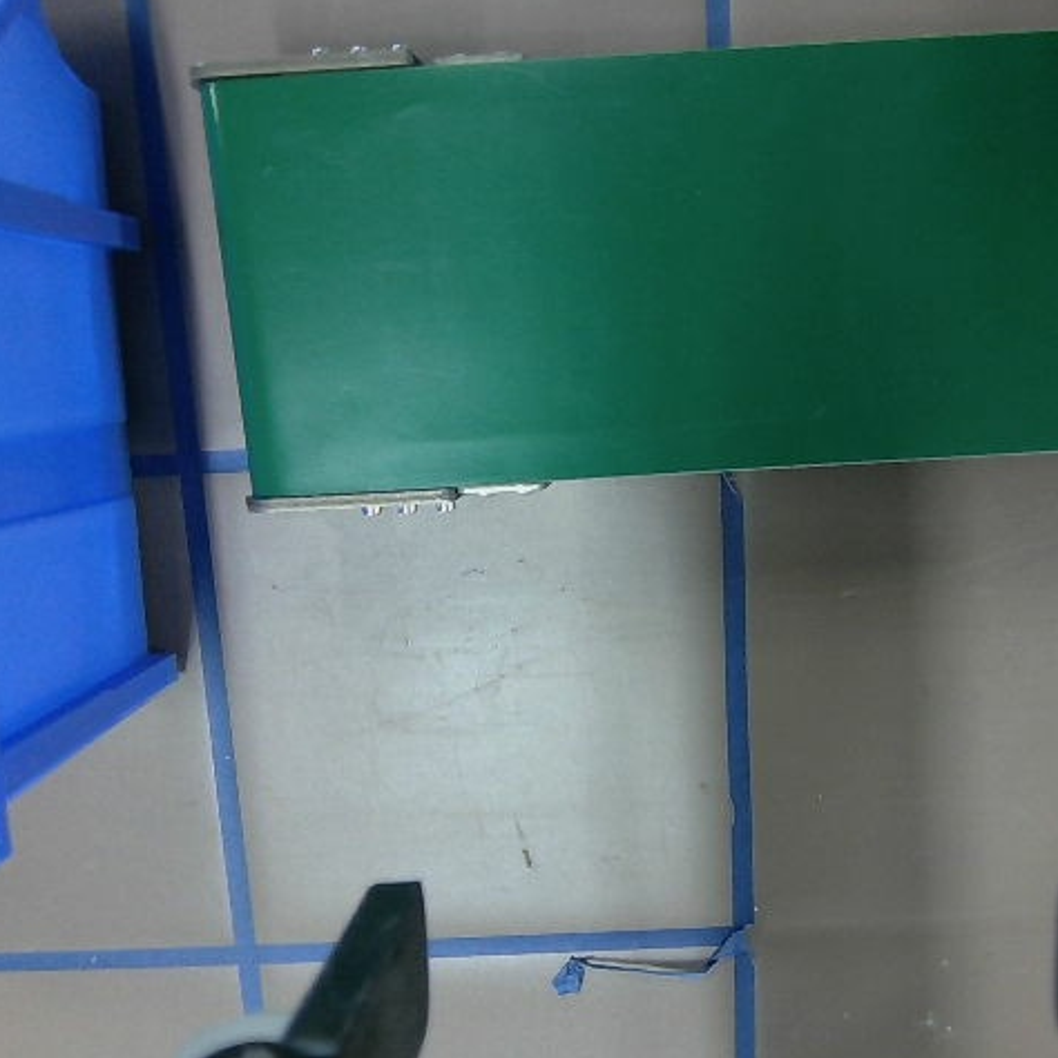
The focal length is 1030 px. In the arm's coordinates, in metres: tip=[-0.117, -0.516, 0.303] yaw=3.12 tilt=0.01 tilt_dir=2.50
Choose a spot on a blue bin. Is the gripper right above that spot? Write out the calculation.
Blue bin: pixel (52, 661)
Spot straight below the gripper: (695, 574)
Error right in the picture ~ -0.247 m
Error up in the picture ~ -0.016 m
Picture right, in the arm's axes = (cos(yaw), sin(yaw)) = (cos(3.12), sin(3.12)) = (-1.000, 0.022)
Picture up, in the arm's axes = (-sin(yaw), cos(yaw)) = (-0.022, -1.000)
Move = error right * picture right + error up * picture up = -0.247 * (-1.000, 0.022) + (-0.016) * (-0.022, -1.000) = (0.247, 0.011) m
Target = tip + move = (-0.117, -0.516) + (0.247, 0.011) = (0.130, -0.505) m
Length of the move = sqrt(0.247**2 + 0.011**2) = 0.247 m
Lined up (within 0.02 m)? 0.247 >= 0.02, so no
